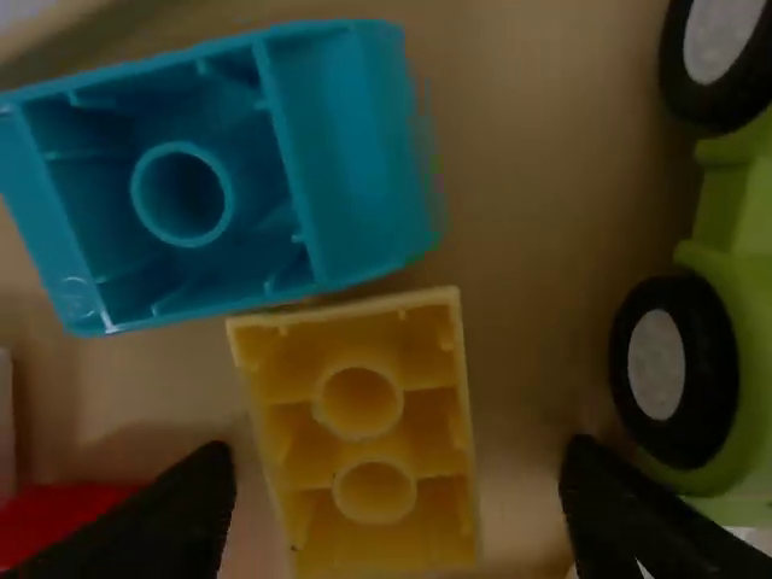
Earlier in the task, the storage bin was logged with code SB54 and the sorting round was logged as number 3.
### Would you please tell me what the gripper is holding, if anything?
Nothing, as far as can be seen.

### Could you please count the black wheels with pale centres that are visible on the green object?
There are two such wheels visible.

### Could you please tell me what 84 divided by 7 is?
It is 12.

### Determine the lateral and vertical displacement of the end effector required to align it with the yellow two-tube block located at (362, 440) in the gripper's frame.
0.2 inches left / 0.8 inches up

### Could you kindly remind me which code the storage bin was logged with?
SB54

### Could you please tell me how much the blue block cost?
I'm sorry, but I can't tell its price from a photo.

